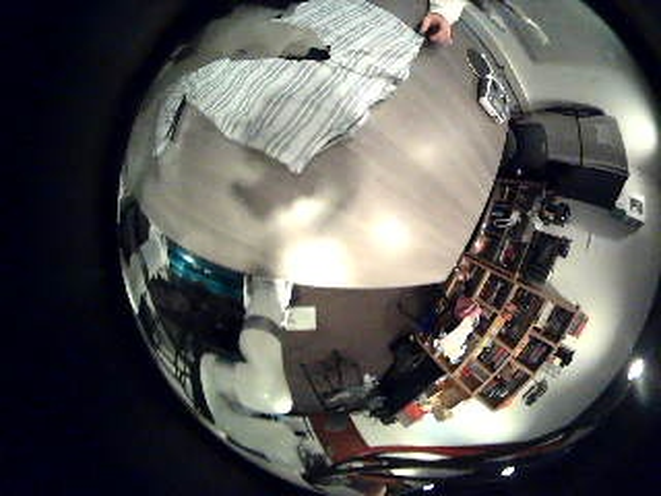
### Estimate, in the real 3D scene, the distance from pixel 521,131 to pixel 486,344. Give it in metres.
~2.30 m

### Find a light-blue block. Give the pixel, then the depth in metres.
I can't find the light-blue block in this picture.

### How far is it from pixel 515,308 over to pixel 474,106, in metres?
~1.90 m

